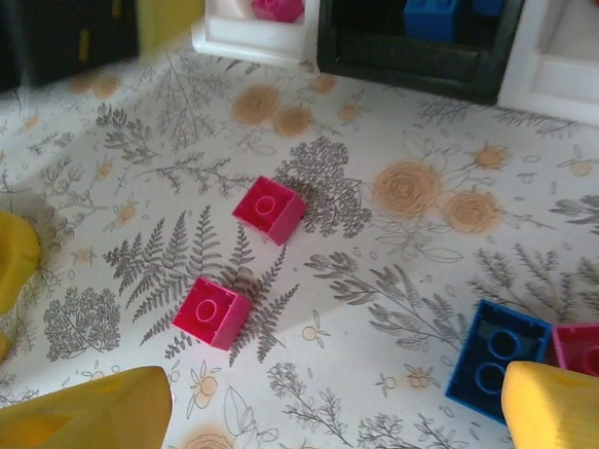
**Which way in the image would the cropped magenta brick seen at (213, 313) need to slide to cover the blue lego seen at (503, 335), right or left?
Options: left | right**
right

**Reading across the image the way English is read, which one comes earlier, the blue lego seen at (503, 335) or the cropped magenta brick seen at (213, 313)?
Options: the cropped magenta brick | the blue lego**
the cropped magenta brick

